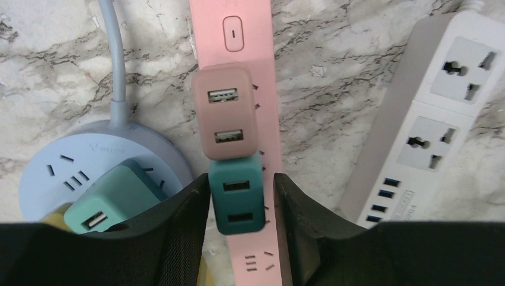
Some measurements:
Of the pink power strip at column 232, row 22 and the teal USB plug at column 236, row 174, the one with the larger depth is the pink power strip.
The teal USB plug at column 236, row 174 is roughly 2.4cm across.
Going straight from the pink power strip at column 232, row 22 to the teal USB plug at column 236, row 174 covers 8.3cm.
